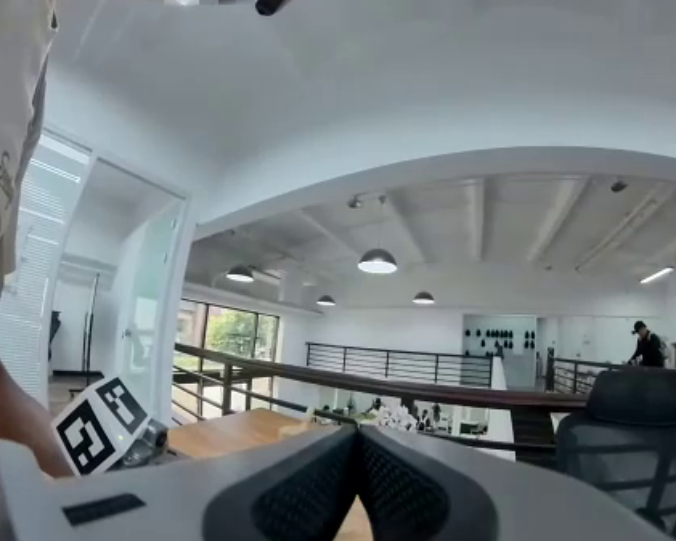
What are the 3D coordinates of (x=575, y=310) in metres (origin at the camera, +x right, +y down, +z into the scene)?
(5.807, 0.771, 4.301)

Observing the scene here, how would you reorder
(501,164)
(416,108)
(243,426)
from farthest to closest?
(416,108)
(501,164)
(243,426)

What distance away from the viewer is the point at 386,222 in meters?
4.72

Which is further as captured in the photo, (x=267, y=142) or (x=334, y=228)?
(x=334, y=228)

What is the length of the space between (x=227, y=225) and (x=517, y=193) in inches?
161.42

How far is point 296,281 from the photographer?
5.93m

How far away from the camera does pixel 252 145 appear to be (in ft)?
7.44

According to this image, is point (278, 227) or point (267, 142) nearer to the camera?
point (267, 142)

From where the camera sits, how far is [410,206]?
168.65 inches

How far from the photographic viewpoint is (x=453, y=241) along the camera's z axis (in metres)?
5.20

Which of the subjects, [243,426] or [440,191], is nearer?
[243,426]

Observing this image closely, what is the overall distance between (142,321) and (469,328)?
7.30 meters

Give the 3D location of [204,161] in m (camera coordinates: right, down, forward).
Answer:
(-1.372, -1.149, 2.329)

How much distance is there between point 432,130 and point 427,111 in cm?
19.2

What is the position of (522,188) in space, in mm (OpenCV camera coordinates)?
(2809, -1380, 3140)

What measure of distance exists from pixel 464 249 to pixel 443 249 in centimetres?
51.2

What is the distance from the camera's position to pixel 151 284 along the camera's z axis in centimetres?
197.8

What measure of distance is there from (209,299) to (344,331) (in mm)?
3874

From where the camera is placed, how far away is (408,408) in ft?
3.16

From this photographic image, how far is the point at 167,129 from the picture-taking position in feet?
6.60

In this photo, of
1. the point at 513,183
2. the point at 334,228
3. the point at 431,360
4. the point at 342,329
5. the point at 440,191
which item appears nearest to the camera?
the point at 513,183

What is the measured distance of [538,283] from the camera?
4.97 meters

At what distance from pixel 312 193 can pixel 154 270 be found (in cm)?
162.4
